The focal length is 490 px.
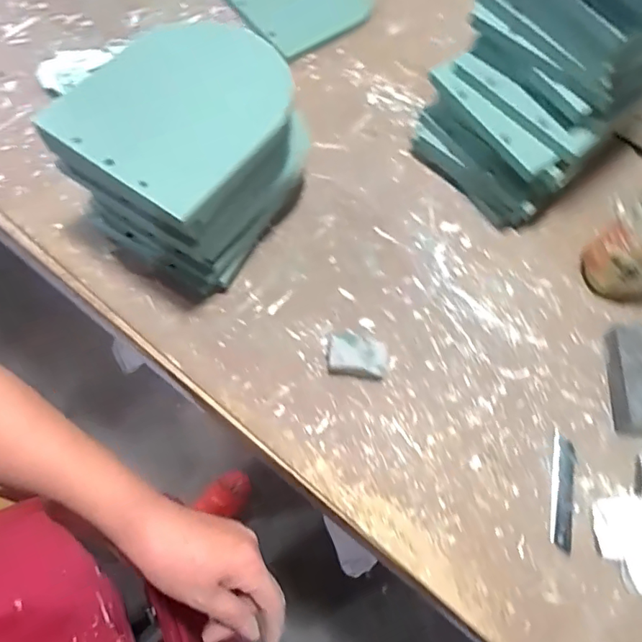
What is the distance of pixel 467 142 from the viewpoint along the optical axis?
51.3 centimetres

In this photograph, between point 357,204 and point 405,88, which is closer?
point 357,204

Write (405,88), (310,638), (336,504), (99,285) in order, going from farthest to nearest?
(310,638) → (405,88) → (99,285) → (336,504)

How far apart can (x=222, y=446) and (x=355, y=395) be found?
3.040 feet

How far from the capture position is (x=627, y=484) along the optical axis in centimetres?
41.8

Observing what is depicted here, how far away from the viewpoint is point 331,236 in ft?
1.739

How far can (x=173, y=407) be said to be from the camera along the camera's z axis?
1.356m

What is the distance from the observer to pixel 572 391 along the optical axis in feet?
1.496

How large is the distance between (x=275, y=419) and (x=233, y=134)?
28.3cm

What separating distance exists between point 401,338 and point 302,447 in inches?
5.64

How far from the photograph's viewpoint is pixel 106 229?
0.513 m

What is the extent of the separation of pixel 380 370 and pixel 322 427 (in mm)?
75

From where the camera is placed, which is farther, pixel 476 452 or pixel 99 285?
pixel 99 285

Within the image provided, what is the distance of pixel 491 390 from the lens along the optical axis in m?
0.455

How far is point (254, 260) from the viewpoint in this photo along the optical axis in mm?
512

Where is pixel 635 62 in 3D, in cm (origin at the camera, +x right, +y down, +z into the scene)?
(28.2, -23.1, 43.6)

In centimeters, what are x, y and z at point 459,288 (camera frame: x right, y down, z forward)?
(14.4, -3.3, 50.3)

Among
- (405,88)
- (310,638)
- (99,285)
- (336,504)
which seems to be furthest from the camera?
(310,638)

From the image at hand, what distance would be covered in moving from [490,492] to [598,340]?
19.5 cm

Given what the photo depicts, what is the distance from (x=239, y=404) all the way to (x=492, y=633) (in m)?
0.287

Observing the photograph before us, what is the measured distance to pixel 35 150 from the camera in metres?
0.583

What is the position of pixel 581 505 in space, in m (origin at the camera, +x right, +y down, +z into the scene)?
(0.232, 0.165, 0.412)

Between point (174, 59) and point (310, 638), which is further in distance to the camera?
point (310, 638)
